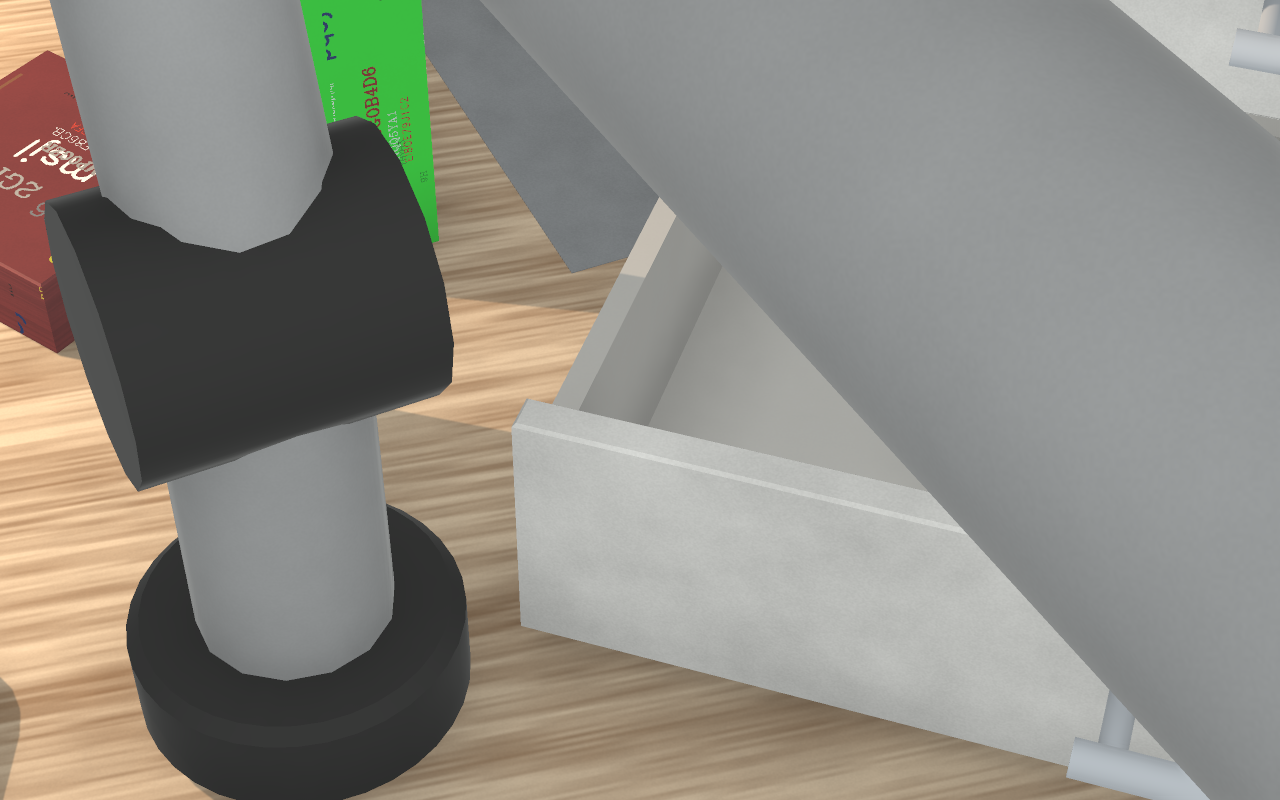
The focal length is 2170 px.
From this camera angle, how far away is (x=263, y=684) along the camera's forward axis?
23.57 inches

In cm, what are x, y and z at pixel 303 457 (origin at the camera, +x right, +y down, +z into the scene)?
(-8.4, 1.4, 54.4)

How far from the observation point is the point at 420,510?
69.5cm

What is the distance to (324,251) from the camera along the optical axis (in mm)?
511

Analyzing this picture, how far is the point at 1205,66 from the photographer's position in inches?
26.49

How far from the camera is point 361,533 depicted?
0.579 meters

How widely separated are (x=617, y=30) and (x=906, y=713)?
0.380 m

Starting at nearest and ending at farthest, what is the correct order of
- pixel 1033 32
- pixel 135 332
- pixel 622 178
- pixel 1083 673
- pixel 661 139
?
pixel 1033 32 < pixel 661 139 < pixel 135 332 < pixel 1083 673 < pixel 622 178

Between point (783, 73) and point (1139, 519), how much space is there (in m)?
0.070

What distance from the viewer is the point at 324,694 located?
59.6 centimetres

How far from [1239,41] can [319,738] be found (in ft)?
1.074

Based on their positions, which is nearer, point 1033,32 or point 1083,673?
point 1033,32

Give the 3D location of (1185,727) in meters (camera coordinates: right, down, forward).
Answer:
(0.055, 0.033, 0.220)

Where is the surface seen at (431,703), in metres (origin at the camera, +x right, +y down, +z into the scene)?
(-0.058, 0.085, 0.608)

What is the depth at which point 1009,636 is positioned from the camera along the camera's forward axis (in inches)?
23.00

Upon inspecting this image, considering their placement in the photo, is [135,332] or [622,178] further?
[622,178]

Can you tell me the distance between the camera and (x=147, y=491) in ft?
2.298

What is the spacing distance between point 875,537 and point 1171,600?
1.181ft

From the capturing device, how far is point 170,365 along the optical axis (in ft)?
1.639

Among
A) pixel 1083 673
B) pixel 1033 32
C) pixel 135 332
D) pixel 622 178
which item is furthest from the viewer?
pixel 622 178

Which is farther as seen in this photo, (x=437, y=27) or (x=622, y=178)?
(x=437, y=27)

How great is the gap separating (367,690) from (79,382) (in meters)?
0.201

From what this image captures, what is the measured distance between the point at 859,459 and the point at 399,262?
228 mm
